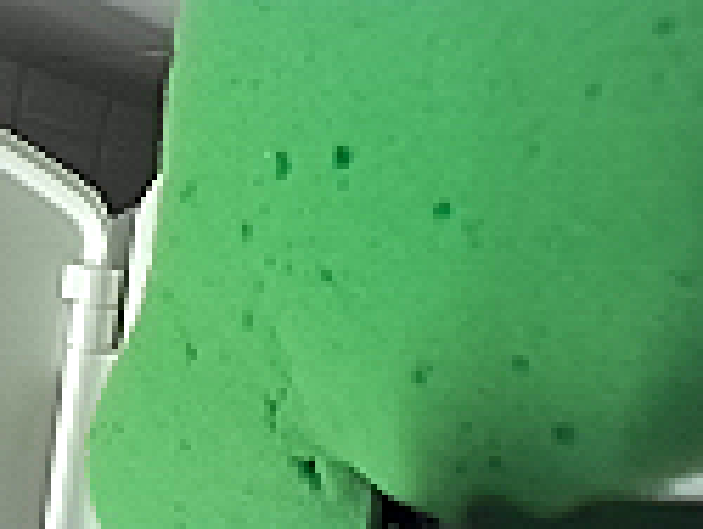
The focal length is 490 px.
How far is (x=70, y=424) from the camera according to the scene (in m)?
0.225

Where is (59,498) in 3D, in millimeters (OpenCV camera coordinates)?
(-139, 111, 225)

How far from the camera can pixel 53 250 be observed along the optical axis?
0.759 ft

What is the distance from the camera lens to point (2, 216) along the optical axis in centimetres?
21.7

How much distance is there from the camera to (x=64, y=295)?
0.234 metres

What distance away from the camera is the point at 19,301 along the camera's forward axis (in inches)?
8.80

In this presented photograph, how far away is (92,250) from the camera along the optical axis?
9.36 inches

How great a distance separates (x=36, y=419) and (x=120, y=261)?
85 mm

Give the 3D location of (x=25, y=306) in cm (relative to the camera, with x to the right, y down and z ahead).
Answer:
(-15.5, 2.0, 22.5)

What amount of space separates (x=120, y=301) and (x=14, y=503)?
107mm

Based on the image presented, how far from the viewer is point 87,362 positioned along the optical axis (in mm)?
225

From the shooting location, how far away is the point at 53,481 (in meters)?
0.228

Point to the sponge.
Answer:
(503,239)
